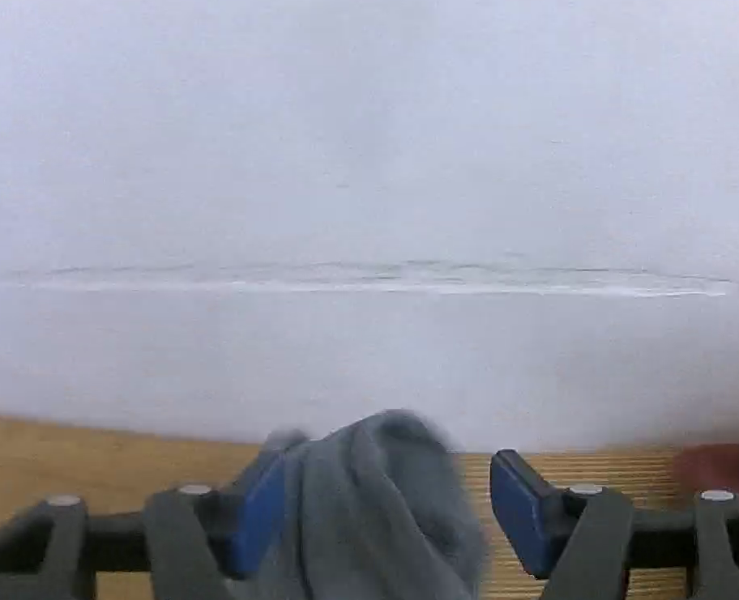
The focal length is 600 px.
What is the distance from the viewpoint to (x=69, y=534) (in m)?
0.079

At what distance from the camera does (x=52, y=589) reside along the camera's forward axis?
0.062m

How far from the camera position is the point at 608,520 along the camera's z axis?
86 millimetres

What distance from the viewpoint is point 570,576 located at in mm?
70

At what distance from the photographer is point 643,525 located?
86 millimetres

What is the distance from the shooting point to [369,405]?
440mm

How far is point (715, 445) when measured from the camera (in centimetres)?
40.2

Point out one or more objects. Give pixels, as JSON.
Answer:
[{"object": "plain white wall", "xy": [376, 104]}]
